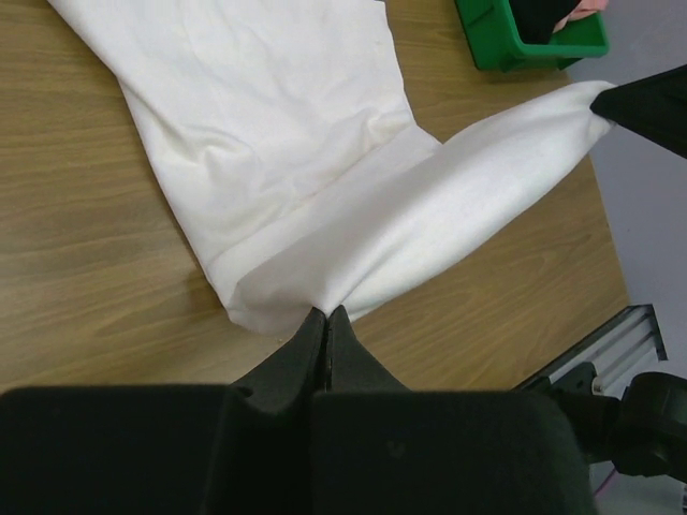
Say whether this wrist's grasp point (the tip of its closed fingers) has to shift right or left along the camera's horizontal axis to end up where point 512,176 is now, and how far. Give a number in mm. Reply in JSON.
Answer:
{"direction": "right", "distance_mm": 87}

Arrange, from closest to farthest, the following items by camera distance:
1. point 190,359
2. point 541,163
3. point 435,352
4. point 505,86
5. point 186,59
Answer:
point 541,163
point 190,359
point 186,59
point 435,352
point 505,86

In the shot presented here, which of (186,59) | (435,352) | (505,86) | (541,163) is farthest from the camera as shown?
(505,86)

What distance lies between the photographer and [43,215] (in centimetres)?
23.8

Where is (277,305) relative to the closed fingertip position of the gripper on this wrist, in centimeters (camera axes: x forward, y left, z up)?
(2.1, 2.1, 0.2)

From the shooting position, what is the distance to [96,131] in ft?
0.852

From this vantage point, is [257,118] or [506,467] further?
[257,118]

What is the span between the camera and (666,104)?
0.243m

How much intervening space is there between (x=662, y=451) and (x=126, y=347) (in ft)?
1.416

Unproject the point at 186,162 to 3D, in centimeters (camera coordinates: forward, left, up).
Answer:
(28.8, 11.0, 6.9)

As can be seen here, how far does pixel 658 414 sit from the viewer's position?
369mm

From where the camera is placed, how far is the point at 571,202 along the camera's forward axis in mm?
578

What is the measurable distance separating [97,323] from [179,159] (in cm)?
11.9

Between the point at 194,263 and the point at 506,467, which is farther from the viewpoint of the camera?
the point at 194,263

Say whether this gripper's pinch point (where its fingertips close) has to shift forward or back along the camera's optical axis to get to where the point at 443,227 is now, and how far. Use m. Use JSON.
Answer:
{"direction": "forward", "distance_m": 0.028}

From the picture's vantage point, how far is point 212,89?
0.306 metres

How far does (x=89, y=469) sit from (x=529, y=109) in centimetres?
27.2

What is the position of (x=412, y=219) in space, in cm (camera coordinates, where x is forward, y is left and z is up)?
(17.1, -2.7, 1.8)

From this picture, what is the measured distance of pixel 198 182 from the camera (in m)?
0.283

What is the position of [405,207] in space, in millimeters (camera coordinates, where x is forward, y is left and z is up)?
(174, -24, 23)

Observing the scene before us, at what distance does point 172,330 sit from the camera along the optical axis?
0.268 meters

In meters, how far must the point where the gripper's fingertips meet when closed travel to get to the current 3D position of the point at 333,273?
0.015

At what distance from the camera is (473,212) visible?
0.186 meters

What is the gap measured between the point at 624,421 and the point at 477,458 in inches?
17.74

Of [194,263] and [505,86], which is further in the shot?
[505,86]

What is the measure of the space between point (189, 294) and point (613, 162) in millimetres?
636

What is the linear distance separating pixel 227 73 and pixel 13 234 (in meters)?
0.180
